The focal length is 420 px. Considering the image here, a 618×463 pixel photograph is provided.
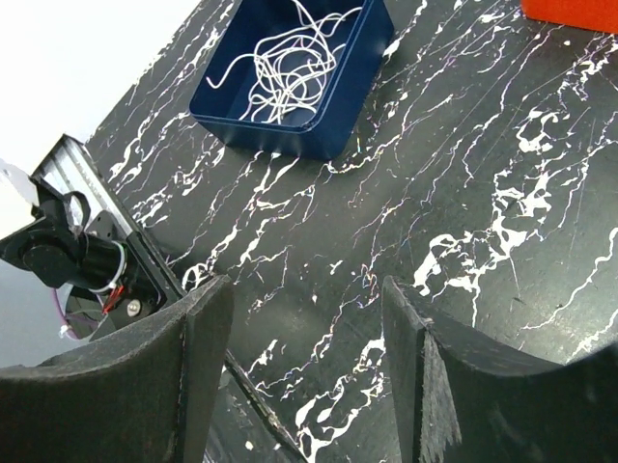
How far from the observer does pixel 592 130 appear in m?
0.318

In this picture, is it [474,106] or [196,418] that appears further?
[474,106]

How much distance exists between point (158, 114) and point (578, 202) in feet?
1.783

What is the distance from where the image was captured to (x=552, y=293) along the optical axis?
0.956 feet

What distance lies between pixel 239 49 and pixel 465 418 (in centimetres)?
54.0

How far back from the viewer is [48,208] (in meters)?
0.417

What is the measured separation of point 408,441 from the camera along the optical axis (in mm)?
104

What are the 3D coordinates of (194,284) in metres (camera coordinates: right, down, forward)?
(-0.124, 0.058, 0.462)

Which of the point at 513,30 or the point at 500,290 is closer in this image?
the point at 500,290

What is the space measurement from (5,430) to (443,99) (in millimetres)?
409

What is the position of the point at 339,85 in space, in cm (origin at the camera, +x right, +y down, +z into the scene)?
(2.9, -13.9, 39.9)

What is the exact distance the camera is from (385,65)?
1.456 ft

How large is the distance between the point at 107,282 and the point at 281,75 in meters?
0.321

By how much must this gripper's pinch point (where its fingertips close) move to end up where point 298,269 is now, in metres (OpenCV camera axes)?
(-0.008, 0.018, 0.255)

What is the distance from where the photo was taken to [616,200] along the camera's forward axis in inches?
11.52

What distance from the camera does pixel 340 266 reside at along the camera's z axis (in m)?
0.384

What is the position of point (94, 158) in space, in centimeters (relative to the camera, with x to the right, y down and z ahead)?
(-33.1, -11.2, 65.8)

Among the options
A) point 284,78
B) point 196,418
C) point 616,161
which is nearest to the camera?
point 196,418

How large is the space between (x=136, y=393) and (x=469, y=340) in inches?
2.56

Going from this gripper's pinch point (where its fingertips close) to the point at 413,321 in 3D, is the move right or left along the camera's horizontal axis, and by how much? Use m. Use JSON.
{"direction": "right", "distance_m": 0.026}

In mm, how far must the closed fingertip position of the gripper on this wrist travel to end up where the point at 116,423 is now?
88

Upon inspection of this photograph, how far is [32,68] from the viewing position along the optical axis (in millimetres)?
632

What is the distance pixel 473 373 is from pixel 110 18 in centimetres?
76.1

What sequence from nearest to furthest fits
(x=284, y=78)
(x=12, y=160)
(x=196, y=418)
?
1. (x=196, y=418)
2. (x=284, y=78)
3. (x=12, y=160)

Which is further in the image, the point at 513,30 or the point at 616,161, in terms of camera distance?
the point at 513,30

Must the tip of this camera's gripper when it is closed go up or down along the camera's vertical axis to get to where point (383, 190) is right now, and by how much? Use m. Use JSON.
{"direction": "up", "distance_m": 0.057}

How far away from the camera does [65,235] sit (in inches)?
16.88
